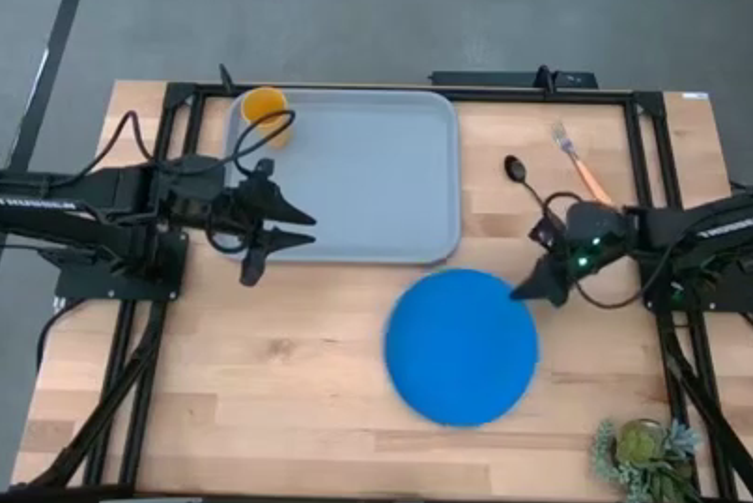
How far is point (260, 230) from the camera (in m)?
0.807
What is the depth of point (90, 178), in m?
0.749
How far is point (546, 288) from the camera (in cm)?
86.7
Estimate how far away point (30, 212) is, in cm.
83.2
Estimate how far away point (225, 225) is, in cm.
80.0
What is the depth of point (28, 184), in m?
0.732
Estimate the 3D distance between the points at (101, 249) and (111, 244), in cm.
1.6
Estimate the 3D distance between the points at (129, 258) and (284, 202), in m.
0.264
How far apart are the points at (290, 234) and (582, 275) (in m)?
0.448
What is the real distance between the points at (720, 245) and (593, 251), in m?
0.181
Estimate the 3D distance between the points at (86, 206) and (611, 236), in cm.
70.1
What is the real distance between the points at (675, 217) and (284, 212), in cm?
55.6
